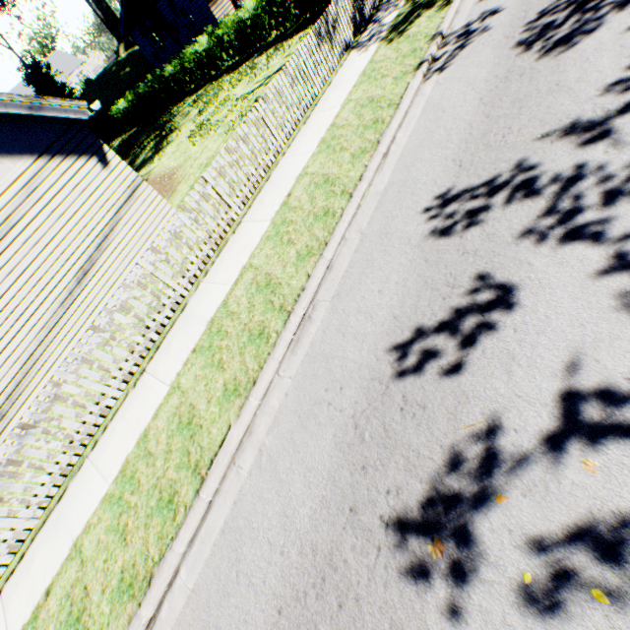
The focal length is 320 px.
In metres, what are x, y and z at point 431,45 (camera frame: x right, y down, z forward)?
(2.77, -6.39, 7.48)

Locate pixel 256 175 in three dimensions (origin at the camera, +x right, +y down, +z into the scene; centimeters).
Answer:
(-155, -368, 832)

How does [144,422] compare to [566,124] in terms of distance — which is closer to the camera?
[566,124]

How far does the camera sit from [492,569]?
2.52 m

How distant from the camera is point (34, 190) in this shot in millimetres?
7250

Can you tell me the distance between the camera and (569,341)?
306 cm

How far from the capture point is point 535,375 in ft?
10.0

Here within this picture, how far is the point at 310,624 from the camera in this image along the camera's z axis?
2.94 m

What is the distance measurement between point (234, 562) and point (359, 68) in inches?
451

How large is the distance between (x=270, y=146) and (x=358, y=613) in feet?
30.7

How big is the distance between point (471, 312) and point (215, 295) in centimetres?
488

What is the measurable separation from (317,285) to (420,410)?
2634 millimetres

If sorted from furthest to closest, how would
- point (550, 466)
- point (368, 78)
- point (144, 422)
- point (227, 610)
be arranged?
point (368, 78) > point (144, 422) > point (227, 610) > point (550, 466)

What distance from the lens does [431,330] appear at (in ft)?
12.6

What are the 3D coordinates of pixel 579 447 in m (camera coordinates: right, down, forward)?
(2.21, 1.11, 2.63)

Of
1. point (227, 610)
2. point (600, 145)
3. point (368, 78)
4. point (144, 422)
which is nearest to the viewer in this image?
point (227, 610)

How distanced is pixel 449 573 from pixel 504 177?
4791 mm

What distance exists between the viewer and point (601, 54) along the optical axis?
15.6 ft

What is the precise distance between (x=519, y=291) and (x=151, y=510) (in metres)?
5.61

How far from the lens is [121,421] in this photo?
595 centimetres

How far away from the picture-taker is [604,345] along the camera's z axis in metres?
2.91

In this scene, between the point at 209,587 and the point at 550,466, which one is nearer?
the point at 550,466
